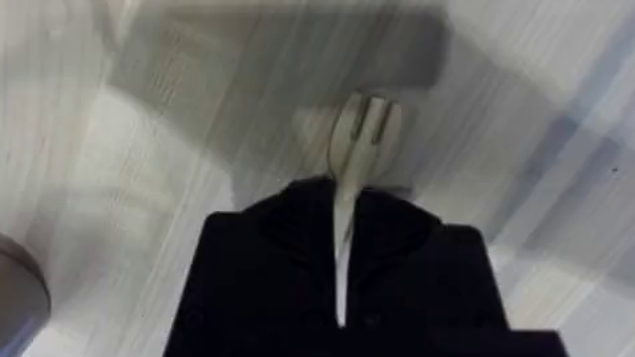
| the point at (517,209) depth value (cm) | 21 |
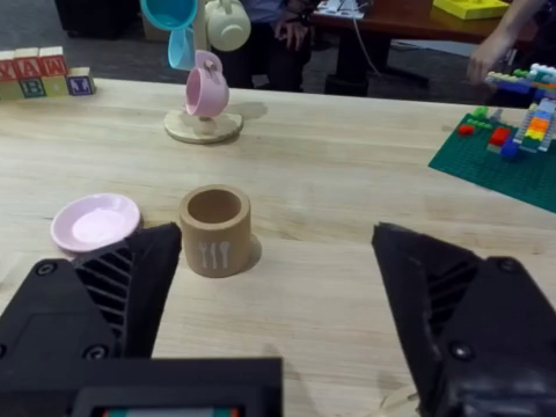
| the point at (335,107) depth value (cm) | 60 |
